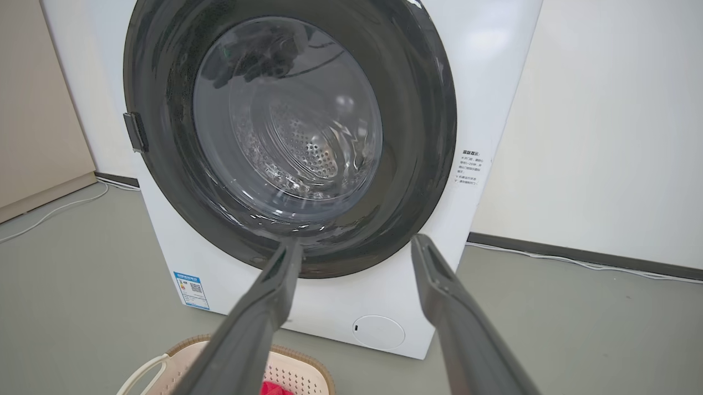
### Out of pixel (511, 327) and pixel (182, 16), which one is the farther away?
Pixel (511, 327)

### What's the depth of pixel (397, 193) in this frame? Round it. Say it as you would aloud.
Forty-one centimetres

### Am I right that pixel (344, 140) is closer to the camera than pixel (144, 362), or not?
Yes

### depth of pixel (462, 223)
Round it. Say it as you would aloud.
Forty-two centimetres

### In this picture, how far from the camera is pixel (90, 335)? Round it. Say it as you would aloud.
Sixty-four centimetres

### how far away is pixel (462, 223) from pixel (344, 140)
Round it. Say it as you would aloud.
Twenty-three centimetres

